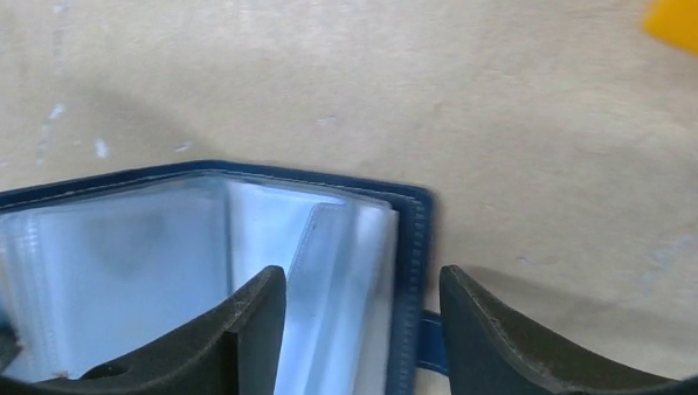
In this picture, how far from the camera is the spot at pixel (97, 97)? No need to be exact. Don't use digits. -> Eighteen centimetres
Which is farther from the spot the photo was taken from, the spot at pixel (688, 147) or the spot at pixel (106, 97)? -> The spot at pixel (106, 97)
How far away from the viewer does the spot at pixel (584, 4) sit? No need to be exact. Don't use digits. -> Twelve centimetres
how far between the spot at pixel (451, 319) and the spot at pixel (688, 147)
No need to be exact. Don't use digits. -> Seven centimetres
the depth at the spot at pixel (451, 319)? No need to be exact. Don't use digits. -> Thirteen centimetres
Work out how far the spot at pixel (605, 245) is from the camera's viewpoint. No need to be exact. Don't use digits. -> Fourteen centimetres
How far off is the spot at pixel (63, 324) from whoever took this picture? No need to be exact. Don't use digits. -> Fourteen centimetres
